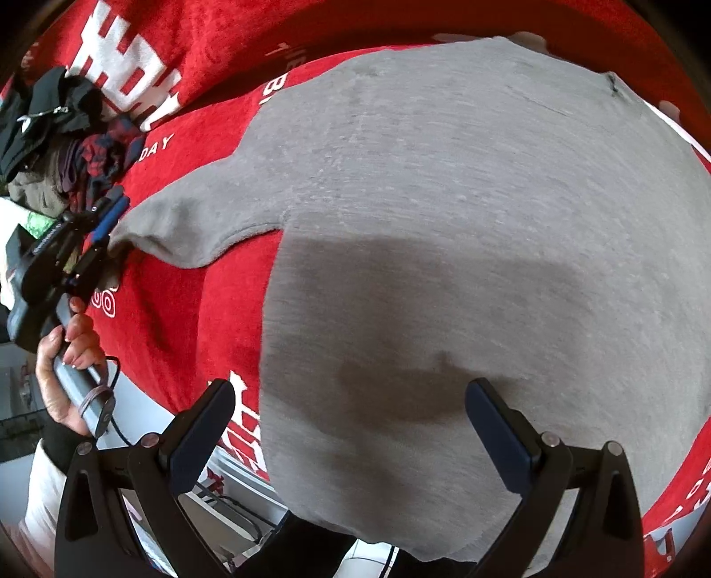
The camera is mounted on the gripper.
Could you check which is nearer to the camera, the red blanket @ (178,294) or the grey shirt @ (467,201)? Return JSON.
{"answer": "grey shirt"}
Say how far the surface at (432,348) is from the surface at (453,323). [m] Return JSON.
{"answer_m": 0.019}
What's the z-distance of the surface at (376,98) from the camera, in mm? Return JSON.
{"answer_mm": 176}
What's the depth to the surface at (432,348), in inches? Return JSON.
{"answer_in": 6.2}
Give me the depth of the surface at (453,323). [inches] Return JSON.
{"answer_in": 6.0}
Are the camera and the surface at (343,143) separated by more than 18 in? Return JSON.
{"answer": false}
